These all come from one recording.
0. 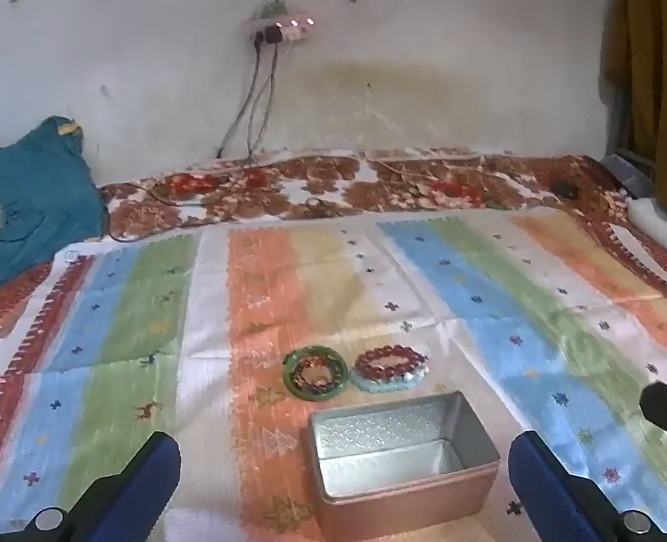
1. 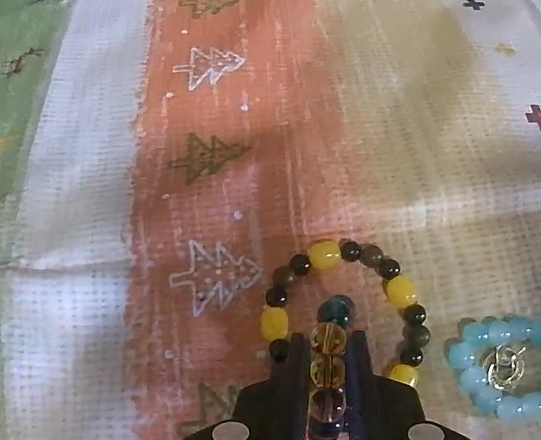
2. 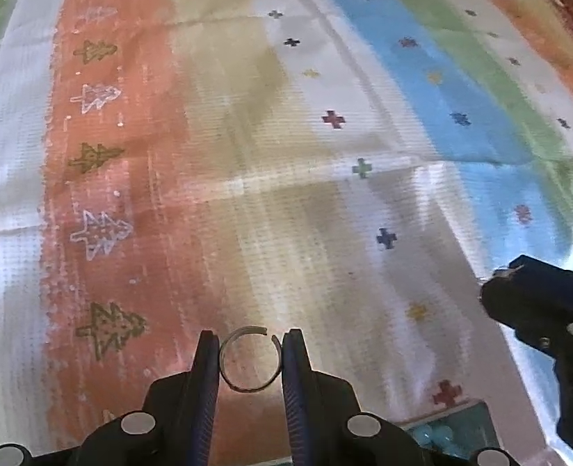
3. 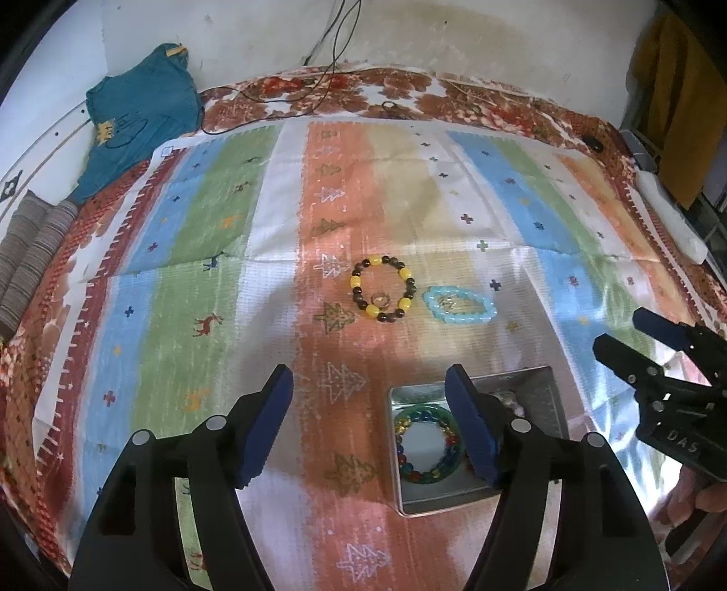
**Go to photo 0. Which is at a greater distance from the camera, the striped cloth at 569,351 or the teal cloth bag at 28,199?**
The teal cloth bag is the more distant one.

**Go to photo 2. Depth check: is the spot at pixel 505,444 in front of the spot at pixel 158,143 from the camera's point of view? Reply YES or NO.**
YES

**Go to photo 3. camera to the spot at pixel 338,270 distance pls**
I'd say 31.1 cm.

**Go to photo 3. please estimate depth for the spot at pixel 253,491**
It's about 17.2 cm away.

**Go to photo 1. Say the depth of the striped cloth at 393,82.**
The depth is 24.9 cm.

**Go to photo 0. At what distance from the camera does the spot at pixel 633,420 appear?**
Approximately 36.1 cm.

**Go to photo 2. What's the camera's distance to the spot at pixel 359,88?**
I'd say 37.3 cm.

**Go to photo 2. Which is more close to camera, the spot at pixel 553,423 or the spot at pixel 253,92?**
Should be the spot at pixel 553,423.

